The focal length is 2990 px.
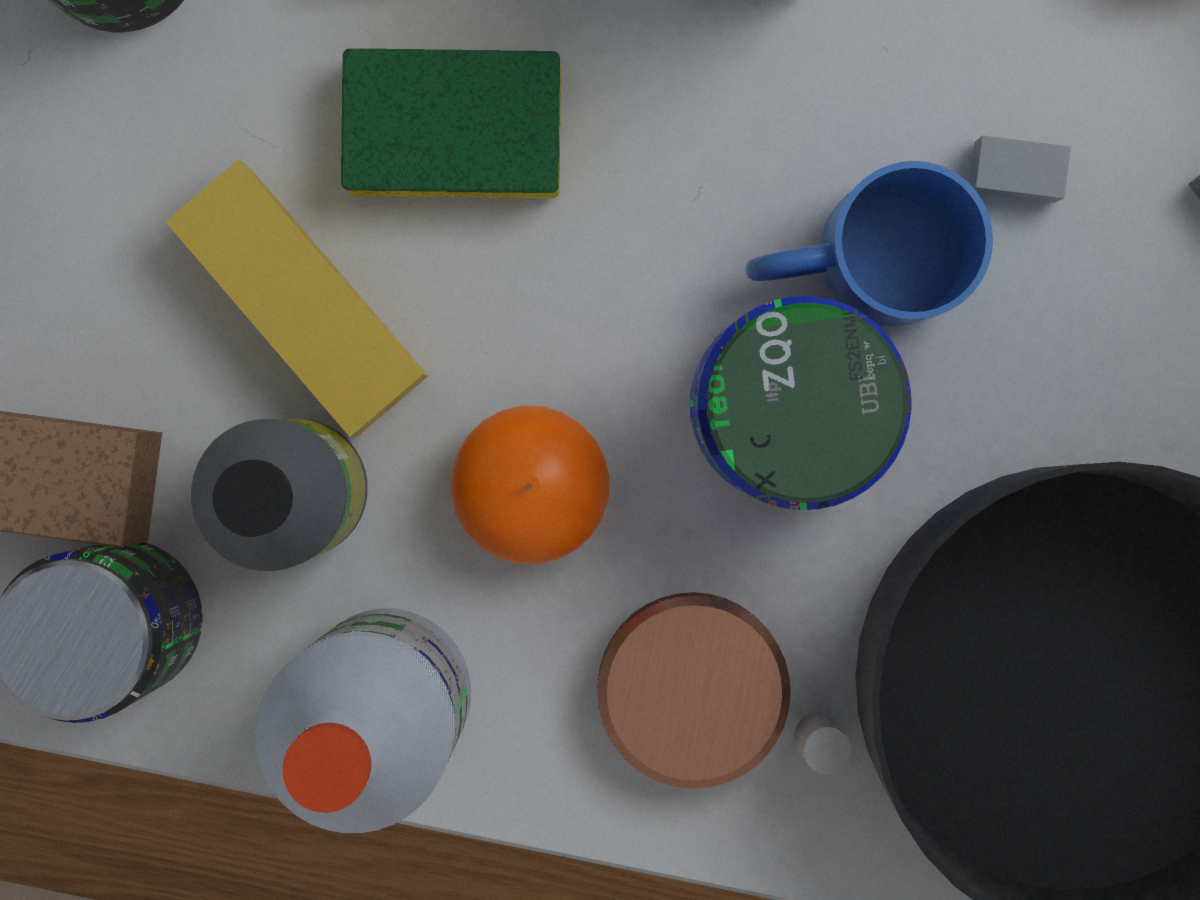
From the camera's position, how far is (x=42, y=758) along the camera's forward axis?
1.967 m

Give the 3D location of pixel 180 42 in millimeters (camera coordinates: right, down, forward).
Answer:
(-189, -183, 1345)

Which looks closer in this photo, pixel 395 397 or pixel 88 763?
pixel 395 397

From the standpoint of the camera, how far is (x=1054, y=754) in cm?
134.3

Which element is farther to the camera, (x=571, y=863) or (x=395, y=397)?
(x=571, y=863)

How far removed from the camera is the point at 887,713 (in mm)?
1343

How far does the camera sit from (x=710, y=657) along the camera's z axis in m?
1.312

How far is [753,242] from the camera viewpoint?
1.345m

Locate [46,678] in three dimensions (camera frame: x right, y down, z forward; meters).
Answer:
(-0.222, 0.092, 1.198)

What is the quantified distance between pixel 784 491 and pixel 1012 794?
223 mm

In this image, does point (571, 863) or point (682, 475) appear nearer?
point (682, 475)

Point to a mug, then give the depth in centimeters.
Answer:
[897,245], 134.1 centimeters

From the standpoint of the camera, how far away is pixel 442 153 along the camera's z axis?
1306 mm

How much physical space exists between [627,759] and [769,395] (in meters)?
0.200

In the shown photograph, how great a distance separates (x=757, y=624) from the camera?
1.314m

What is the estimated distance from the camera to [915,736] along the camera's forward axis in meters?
1.343

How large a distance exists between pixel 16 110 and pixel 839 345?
400 millimetres

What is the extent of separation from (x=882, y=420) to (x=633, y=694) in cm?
18.7

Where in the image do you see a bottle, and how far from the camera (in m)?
(278, 492), 1.163 m
